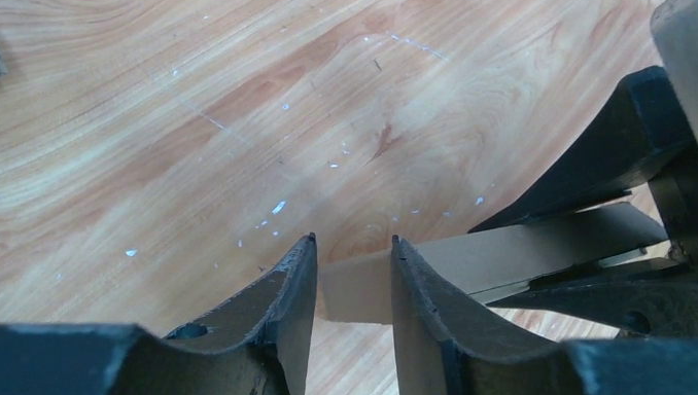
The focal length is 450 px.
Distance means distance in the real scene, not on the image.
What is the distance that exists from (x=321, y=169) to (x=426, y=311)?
0.525ft

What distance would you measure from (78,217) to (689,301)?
8.70 inches

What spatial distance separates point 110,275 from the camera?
19.4 cm

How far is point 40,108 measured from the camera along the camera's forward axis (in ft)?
0.64

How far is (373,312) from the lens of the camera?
0.19 m

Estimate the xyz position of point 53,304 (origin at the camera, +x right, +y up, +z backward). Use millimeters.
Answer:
(-122, -44, -184)

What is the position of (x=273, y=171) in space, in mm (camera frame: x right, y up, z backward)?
(-39, 13, -229)

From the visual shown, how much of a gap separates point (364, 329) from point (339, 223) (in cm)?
5.7

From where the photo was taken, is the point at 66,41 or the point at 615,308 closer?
the point at 615,308

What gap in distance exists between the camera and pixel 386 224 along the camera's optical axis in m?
0.25

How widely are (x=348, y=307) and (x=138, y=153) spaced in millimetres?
120

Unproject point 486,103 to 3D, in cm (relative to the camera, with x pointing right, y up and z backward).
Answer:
(9.1, 6.2, -29.1)

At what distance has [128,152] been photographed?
205 mm

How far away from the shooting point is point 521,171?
292 millimetres

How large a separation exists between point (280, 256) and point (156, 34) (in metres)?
0.12

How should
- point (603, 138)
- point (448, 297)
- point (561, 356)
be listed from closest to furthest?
1. point (561, 356)
2. point (448, 297)
3. point (603, 138)

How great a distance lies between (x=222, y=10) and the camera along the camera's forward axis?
0.23m

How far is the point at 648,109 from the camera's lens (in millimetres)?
108

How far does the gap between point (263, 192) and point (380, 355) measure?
10.4cm

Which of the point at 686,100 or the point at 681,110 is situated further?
the point at 681,110

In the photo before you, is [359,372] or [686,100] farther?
[359,372]

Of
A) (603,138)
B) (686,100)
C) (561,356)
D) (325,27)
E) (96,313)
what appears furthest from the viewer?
(325,27)

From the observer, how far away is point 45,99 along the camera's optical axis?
7.74 inches
